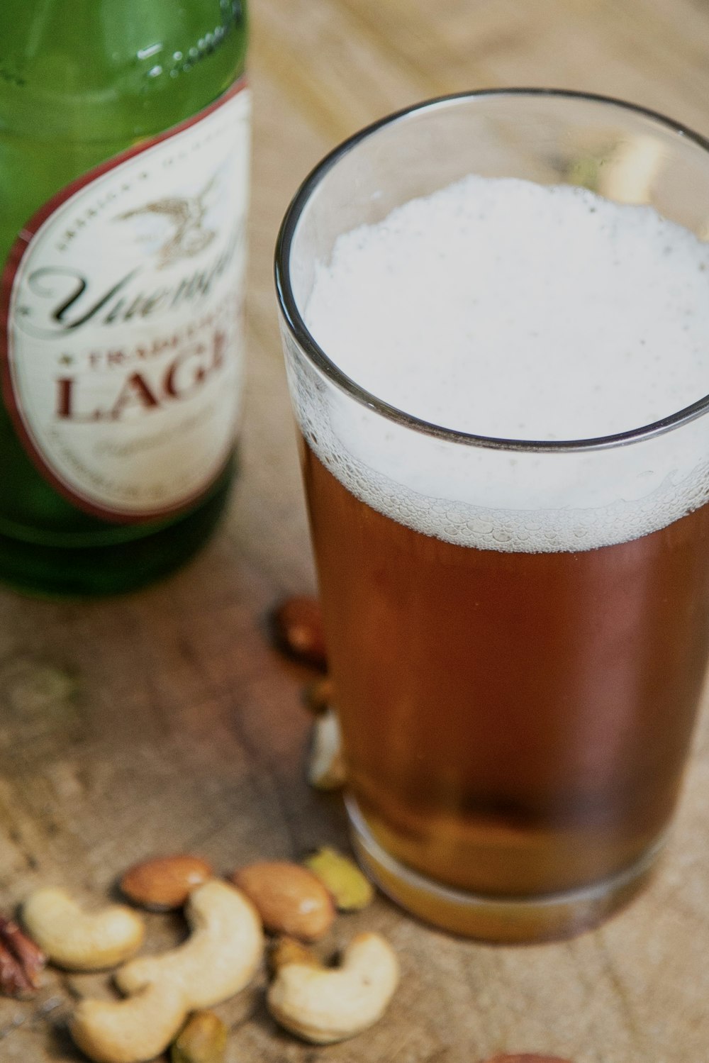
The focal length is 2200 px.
- In three-dimensional space, how far apart are the almond at x=287, y=898 and the pistachio at x=342, y=879? Use cm. Format: JSON
- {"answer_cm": 1.3}
- How far away from the viewer does the pistachio at x=342, y=879 sit? Use cm. Format: JSON
- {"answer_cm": 39.9}
- how far away is the cashew nut at x=205, y=949 from the camera in this shot
Use cm. Format: JSON
- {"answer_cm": 38.3}
- Seen from the camera, which is farther off, pixel x=46, y=518 or pixel x=566, y=815? Format: JSON
- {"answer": "pixel x=46, y=518"}
- How far is the almond at x=287, y=898 from where the picture was taken? Use cm. Format: JSON
- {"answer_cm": 39.0}
- Find the distance between the cashew nut at x=205, y=949 and pixel x=498, y=237. Use cm. Format: JSON
- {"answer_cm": 13.3}
- Which is nearer to the camera, would you say: pixel x=498, y=237 or pixel x=242, y=725? Format: JSON
- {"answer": "pixel x=498, y=237"}
